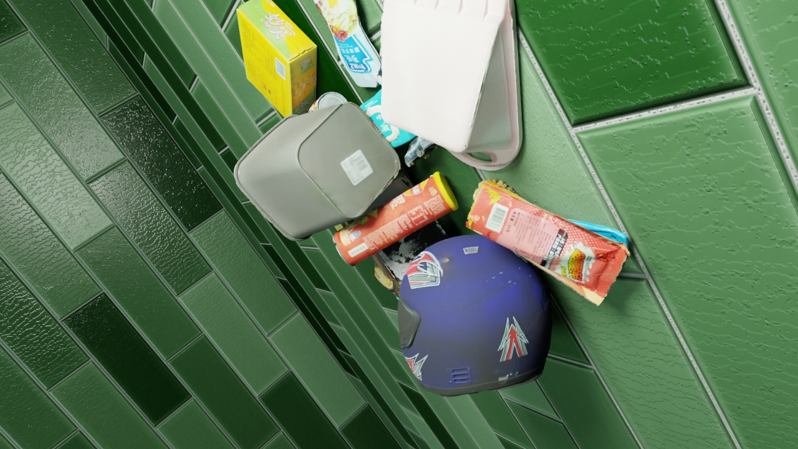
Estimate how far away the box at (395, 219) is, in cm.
111.3
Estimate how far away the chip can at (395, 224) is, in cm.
98.2
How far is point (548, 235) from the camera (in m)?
0.726
